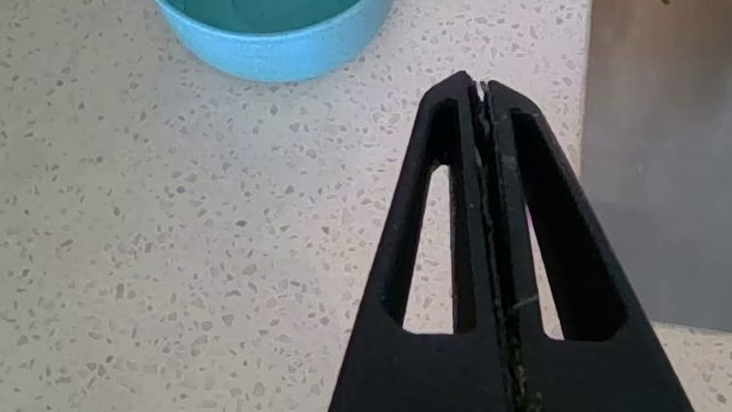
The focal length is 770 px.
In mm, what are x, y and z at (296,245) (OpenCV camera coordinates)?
(-26, 14, 302)

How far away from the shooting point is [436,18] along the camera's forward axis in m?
0.33

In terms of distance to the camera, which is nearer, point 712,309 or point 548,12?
point 548,12

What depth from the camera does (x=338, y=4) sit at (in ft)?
1.08

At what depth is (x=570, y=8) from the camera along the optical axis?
32.9 centimetres

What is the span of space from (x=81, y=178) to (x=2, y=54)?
0.07 metres

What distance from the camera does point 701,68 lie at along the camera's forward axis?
461 millimetres

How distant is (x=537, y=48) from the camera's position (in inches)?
12.71

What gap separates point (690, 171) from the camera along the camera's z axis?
437 millimetres

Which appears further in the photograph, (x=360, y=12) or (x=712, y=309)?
(x=712, y=309)

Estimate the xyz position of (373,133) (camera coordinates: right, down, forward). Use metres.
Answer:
(0.003, -0.030, 0.316)

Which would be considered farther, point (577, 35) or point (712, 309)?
point (712, 309)

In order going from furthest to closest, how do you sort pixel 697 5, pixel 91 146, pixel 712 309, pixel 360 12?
1. pixel 697 5
2. pixel 712 309
3. pixel 91 146
4. pixel 360 12

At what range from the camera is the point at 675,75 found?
0.46 m

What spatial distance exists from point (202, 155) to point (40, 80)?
83 mm

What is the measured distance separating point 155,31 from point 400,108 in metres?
0.12

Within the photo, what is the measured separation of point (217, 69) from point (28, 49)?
86 mm

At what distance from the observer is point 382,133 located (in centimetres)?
31.5

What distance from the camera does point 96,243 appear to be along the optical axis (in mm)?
309

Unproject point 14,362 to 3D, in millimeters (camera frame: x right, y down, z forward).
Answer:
(-127, 56, 294)

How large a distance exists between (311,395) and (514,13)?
179 mm

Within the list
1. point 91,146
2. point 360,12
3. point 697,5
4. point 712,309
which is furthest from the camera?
point 697,5

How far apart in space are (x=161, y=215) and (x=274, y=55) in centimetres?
7.8
